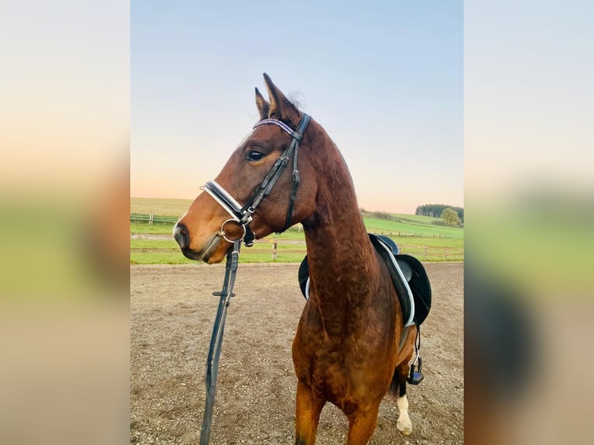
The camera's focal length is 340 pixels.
[request] For this image, determine the depth of the stirrup at (x=419, y=373). Tell me briefly.
[reply] 1.85 m from the camera.
[request] Looking at this picture, how long is the stirrup at (x=419, y=373)? Tell me briefly.
[reply] Probably 0.31 m.
